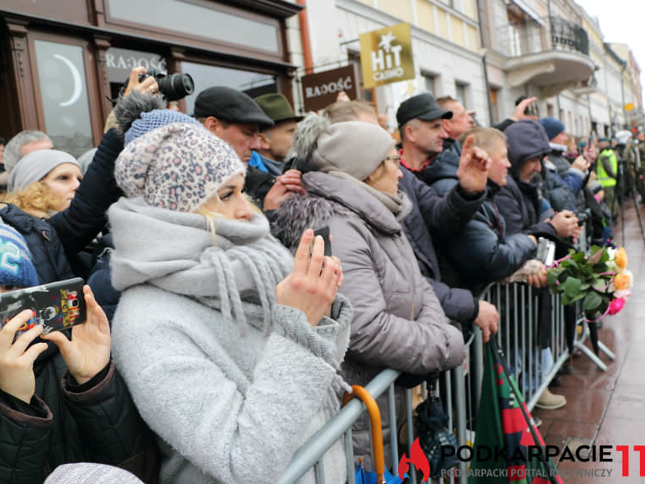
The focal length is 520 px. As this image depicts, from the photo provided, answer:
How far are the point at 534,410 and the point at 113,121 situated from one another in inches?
131

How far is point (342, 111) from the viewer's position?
104 inches

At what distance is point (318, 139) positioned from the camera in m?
2.29

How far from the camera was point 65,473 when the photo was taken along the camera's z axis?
0.92m

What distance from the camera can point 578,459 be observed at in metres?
3.07

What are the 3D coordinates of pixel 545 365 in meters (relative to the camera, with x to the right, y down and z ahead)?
(1.61, 0.89, 3.76)

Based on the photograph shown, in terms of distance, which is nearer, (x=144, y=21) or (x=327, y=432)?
(x=327, y=432)

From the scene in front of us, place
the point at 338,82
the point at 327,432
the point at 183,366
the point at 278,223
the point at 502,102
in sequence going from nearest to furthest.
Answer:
the point at 183,366 < the point at 327,432 < the point at 278,223 < the point at 338,82 < the point at 502,102

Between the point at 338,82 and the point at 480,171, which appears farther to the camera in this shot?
the point at 338,82

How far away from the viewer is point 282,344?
4.03ft

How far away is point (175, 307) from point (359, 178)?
1.16 metres

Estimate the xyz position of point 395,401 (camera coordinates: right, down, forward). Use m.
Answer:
(0.28, 0.61, 2.00)

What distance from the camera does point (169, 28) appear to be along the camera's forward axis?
6523 mm

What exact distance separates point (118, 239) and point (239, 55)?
21.6 feet

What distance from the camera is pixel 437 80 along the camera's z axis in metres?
12.9

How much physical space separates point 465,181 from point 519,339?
54.8 inches

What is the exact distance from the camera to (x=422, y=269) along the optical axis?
2638 mm

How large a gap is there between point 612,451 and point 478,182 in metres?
1.87

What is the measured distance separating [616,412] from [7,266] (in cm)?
378

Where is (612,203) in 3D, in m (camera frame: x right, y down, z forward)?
(5.79, -0.76, 10.34)

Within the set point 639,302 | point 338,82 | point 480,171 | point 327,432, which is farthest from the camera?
point 338,82

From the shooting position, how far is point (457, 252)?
2.93 meters
